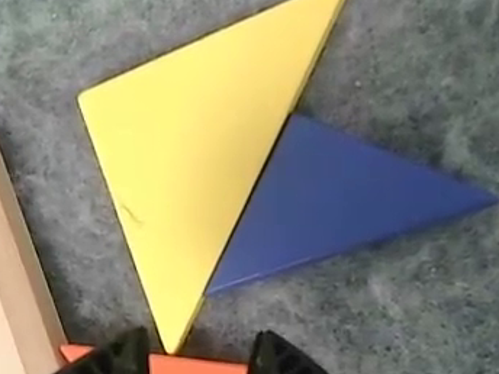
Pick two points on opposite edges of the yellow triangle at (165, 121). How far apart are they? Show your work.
Real span ≈ 4.7 cm
Edges: (93, 87), (262, 167)
Apparent span = sqrt((262 - 93)^2 + (167 - 87)^2) = 187 px
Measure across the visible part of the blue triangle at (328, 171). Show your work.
Real span ≈ 3.0 cm
Edges: (313, 121), (353, 250)
Apparent span = sqrt((353 - 313)^2 + (250 - 121)^2) = 135 px
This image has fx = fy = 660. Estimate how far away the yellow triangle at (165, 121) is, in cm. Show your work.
Depth = focal length * real span / apparent span = 660 * 4.7 / 187 = 16.6 cm
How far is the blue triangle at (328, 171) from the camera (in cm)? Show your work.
Depth = focal length * real span / apparent span = 660 * 3.0 / 135 = 14.7 cm
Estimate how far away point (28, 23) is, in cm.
17.5
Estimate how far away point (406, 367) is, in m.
0.153
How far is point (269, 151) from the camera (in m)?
0.152
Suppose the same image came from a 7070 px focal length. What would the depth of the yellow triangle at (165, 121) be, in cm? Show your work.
Depth = focal length * real span / apparent span = 7070 * 4.7 / 187 = 177.7 cm
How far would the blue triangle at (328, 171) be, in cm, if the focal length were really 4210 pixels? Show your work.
Depth = focal length * real span / apparent span = 4210 * 3.0 / 135 = 93.6 cm
